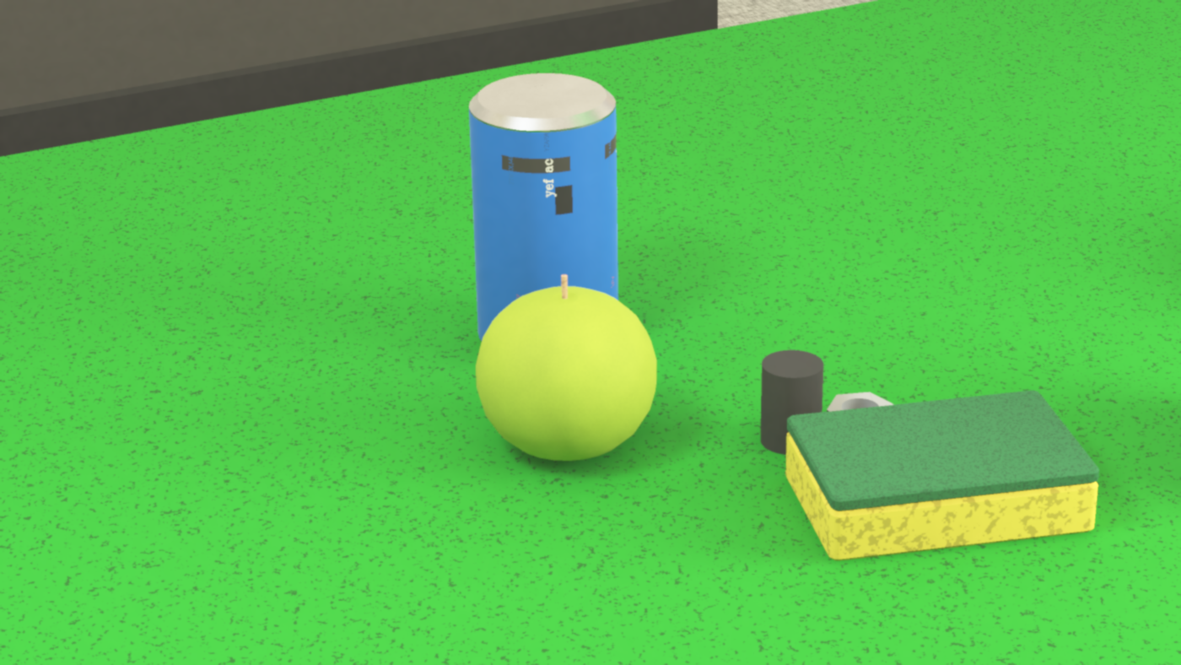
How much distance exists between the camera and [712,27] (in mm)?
2066

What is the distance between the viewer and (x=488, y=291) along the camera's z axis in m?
1.071

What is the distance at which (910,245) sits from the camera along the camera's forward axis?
1.194 meters

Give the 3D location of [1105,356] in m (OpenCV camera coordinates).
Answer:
(0.238, 0.011, 1.079)

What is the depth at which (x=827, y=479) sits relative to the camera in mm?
922

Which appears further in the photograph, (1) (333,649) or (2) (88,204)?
(2) (88,204)

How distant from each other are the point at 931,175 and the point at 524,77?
0.986 feet

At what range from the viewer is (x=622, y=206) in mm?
1245

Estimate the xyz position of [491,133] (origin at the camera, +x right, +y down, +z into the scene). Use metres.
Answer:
(-0.044, -0.088, 1.032)

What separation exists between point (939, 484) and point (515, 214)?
24.0 centimetres

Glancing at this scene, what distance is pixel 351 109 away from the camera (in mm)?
1383

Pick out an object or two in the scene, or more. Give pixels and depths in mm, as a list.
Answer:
- sponge (940,474): 924 mm

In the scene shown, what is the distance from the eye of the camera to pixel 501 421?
0.976 metres

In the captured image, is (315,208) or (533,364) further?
(315,208)

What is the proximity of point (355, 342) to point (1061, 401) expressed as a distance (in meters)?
0.328

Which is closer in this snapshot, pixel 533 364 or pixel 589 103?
pixel 533 364

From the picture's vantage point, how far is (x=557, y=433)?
965 millimetres

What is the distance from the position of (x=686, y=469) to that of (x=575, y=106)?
171mm
